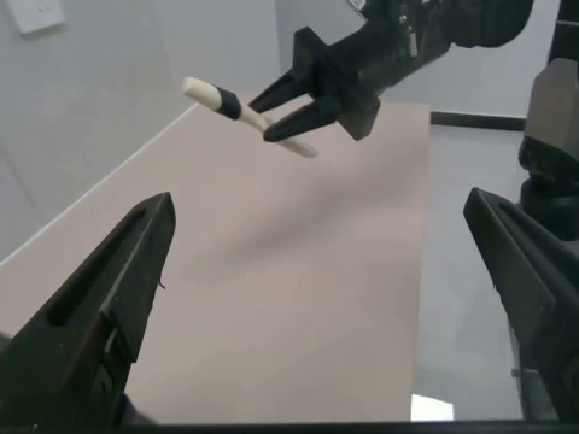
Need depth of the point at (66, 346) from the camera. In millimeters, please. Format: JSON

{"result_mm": 71}

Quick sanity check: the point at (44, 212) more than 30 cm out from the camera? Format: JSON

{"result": true}

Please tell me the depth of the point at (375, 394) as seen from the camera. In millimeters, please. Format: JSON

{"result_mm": 390}

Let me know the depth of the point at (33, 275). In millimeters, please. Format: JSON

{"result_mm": 520}

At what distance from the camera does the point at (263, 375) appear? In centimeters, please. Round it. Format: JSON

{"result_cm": 41}

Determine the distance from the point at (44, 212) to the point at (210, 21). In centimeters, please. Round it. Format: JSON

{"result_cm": 68}

